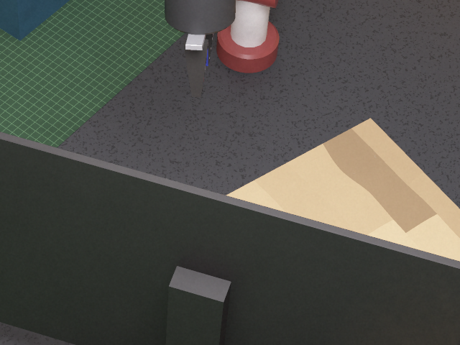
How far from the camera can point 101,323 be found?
1.54 m

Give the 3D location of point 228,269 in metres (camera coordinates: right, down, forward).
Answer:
(-0.002, 0.092, 1.392)

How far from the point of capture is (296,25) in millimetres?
2012

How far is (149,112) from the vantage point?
1.90 meters

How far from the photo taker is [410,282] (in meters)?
1.32

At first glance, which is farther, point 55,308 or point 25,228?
point 55,308

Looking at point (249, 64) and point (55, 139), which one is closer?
point (249, 64)

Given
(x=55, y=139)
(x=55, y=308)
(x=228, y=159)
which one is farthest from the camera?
(x=55, y=139)

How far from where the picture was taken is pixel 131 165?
1.84m

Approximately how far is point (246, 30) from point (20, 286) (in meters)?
0.54

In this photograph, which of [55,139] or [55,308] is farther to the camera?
[55,139]

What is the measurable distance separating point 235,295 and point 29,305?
0.26 metres

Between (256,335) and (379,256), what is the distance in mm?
211

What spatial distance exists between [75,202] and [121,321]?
19.1 cm

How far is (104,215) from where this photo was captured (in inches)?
54.58

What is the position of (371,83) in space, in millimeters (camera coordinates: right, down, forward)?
(189, -120, 1954)

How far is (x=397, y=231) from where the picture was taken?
1803mm

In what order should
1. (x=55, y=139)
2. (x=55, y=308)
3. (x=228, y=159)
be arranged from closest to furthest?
(x=55, y=308), (x=228, y=159), (x=55, y=139)

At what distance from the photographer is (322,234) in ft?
4.29

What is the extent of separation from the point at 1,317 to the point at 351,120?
22.28 inches

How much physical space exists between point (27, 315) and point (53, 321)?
0.099 feet

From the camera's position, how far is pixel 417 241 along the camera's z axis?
1.79 m

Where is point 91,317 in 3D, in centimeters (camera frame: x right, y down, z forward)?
(-14.5, 15.2, 153.5)
